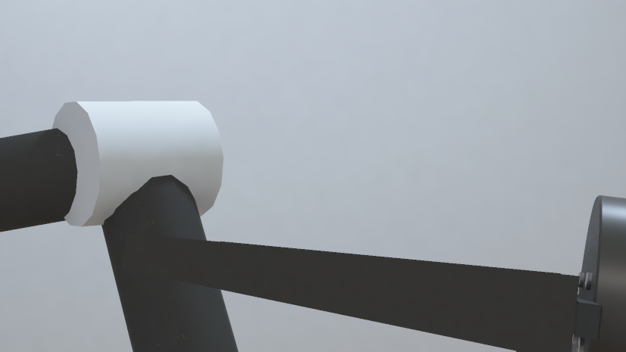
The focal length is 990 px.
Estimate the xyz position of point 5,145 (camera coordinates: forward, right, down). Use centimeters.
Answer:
(49.9, -15.5, -1.5)

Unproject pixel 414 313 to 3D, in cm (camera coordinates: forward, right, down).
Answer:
(24.6, 2.5, 3.4)

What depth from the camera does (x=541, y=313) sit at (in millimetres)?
236

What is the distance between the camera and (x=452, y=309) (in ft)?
0.798

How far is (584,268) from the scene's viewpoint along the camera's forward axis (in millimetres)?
312

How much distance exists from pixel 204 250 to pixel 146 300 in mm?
210

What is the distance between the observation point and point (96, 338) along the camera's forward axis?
280.9 centimetres

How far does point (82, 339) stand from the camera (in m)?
2.791

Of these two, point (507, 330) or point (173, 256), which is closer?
point (507, 330)

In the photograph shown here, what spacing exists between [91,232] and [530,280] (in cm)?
265.3

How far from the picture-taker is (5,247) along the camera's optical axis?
269.4cm

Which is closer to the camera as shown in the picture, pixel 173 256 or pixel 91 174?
pixel 173 256

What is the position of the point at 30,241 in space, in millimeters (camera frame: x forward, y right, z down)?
(2724, -777, 179)

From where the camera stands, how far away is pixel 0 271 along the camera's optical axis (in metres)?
2.689

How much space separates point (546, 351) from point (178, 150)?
294 mm

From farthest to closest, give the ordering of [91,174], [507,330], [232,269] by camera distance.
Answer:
[91,174]
[232,269]
[507,330]

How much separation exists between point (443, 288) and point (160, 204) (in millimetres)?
262

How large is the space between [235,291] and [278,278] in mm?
13

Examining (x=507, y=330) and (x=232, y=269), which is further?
(x=232, y=269)

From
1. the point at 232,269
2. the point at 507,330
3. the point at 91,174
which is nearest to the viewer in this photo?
the point at 507,330

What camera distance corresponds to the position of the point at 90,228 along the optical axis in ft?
9.176

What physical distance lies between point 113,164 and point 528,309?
11.07 inches

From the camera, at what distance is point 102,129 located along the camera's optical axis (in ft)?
1.560
